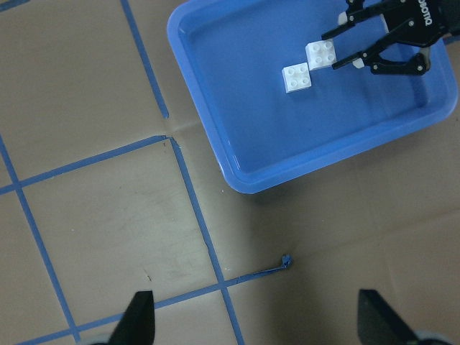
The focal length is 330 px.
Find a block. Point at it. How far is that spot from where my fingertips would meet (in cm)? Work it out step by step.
Where the fingertips would meet: at (257, 293), depth ≈ 16.0 cm
Block: at (296, 75), depth ≈ 45.1 cm
Ahead = object depth − fingertip depth = 45.1 − 16.0 = 29.1 cm
Right of the fingertips ≈ 7.5 cm
Down from the fingertips ≈ -19.0 cm
Total distance = √(ahead² + right² + down²) = √(29.1² + 7.5² + (-19.0)²) = 35.6 cm
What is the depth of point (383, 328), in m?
0.120
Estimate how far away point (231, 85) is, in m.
0.471
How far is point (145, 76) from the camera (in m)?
0.471
